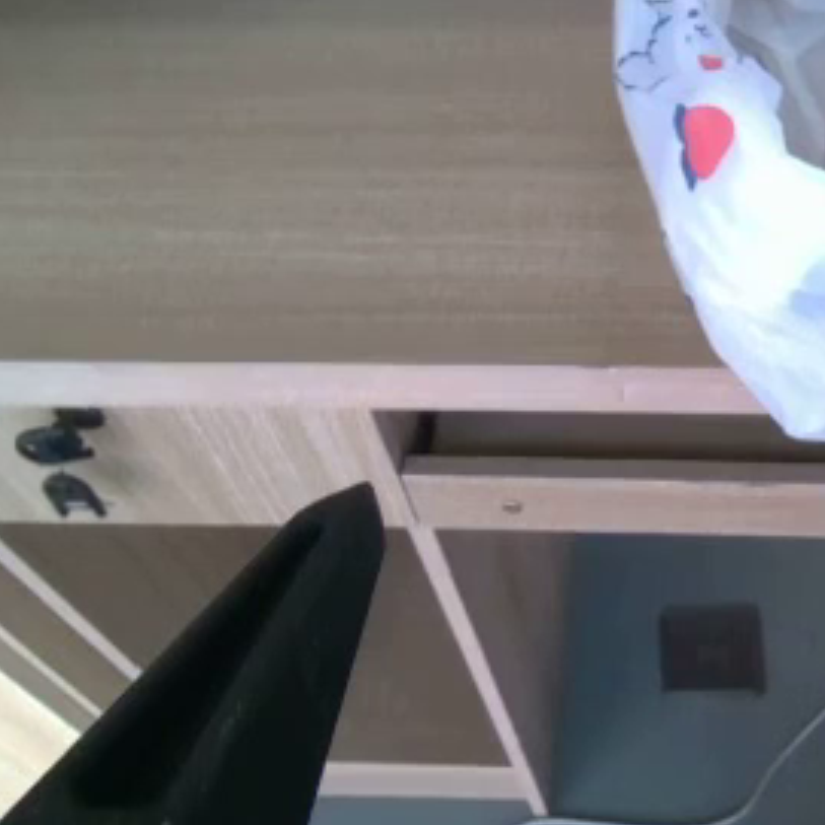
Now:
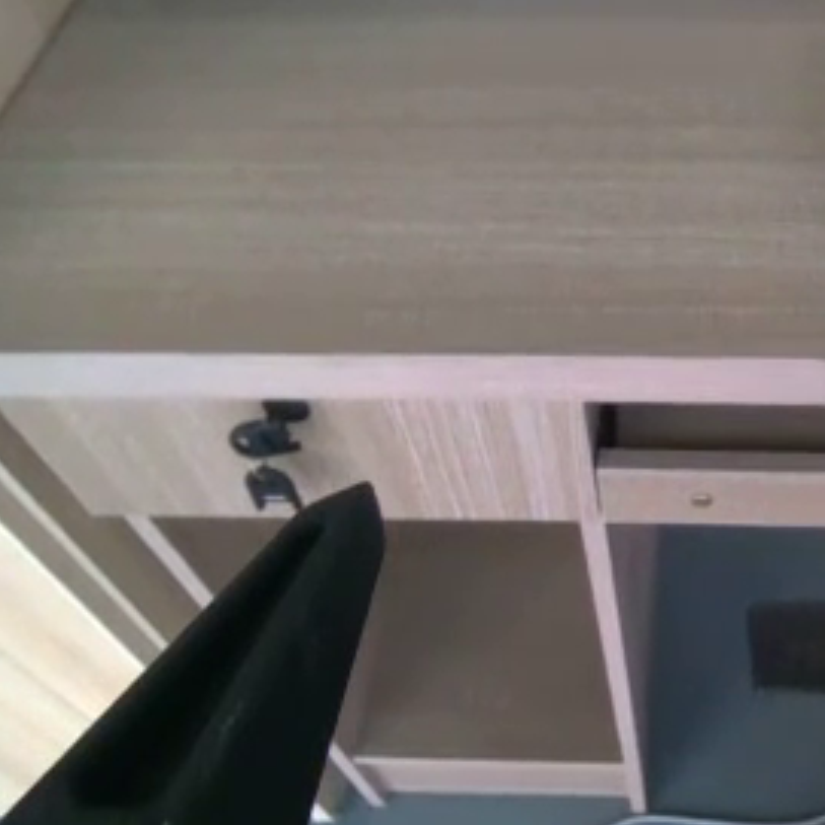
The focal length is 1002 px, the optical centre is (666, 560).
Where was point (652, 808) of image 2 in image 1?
[554, 811]
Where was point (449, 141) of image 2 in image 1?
[253, 150]
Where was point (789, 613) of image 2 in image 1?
[700, 617]
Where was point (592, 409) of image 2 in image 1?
[387, 416]
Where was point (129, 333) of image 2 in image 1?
out of view
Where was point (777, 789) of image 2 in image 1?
[678, 793]
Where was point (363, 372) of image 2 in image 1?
[135, 380]
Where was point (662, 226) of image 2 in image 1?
[448, 234]
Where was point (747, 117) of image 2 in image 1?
[552, 125]
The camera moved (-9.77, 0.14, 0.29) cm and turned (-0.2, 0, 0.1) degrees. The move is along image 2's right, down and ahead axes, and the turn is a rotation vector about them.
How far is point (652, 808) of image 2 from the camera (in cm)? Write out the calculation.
Same point in image 1: (554, 811)
Lens distortion: small
Corrected for the turn = (554, 811) rotated by (0.2, 0, -0.1) degrees = (555, 807)
Shift in x = 555 − 652 = -97 px
Pixels from centre = 555 − 666 = -111 px
Depth = (focal length × move right − pixels from centre × move ahead) / shift = (1002 × (-9.77) − (-111) × 0.29) / (-97) = (-9789.54 − (-32.19)) / (-97) = -9757.35 / (-97) = 100.6 cm
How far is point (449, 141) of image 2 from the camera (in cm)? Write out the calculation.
Same point in image 1: (253, 150)
Lens distortion: small
Corrected for the turn = (253, 150) rotated by (0.2, 0, -0.1) degrees = (252, 147)
Shift in x = 252 − 449 = -197 px
Pixels from centre = 252 − 666 = -414 px
Depth = (focal length × move right − pixels from centre × move ahead) / shift = (1002 × (-9.77) − (-414) × 0.29) / (-197) = (-9789.54 − (-120.06)) / (-197) = -9669.48 / (-197) = 49.1 cm
